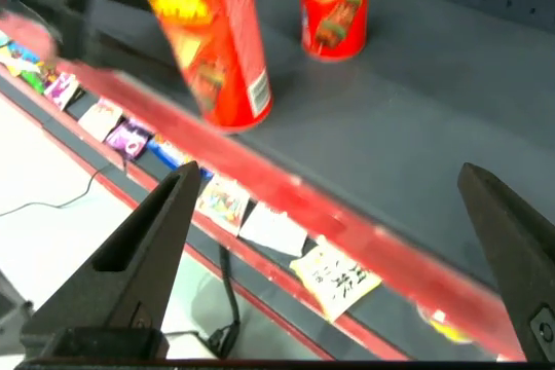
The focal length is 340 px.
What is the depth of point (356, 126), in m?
0.292
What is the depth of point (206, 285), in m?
1.123
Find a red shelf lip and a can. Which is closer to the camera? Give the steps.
Red shelf lip: pixel (359, 333), depth ≈ 59.7 cm
Can: pixel (211, 27), depth ≈ 21.1 cm
Compare the depths: 21.1 < 59.7
Closer to the camera: can
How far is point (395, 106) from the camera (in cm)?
30.4
